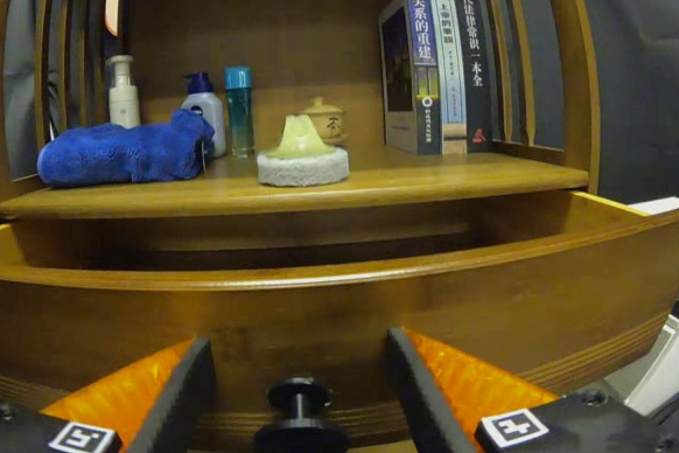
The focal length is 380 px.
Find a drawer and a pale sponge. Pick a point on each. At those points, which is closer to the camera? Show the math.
Drawer: pixel (296, 313), depth ≈ 14.2 cm
Pale sponge: pixel (301, 158), depth ≈ 31.0 cm
Compare the depths: 14.2 < 31.0
Answer: drawer
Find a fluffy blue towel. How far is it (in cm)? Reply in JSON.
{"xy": [124, 153], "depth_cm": 35.0}
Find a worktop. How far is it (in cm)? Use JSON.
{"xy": [448, 187], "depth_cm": 27.2}
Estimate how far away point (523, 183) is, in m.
0.27
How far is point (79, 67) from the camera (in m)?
0.46
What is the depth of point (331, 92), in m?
0.64
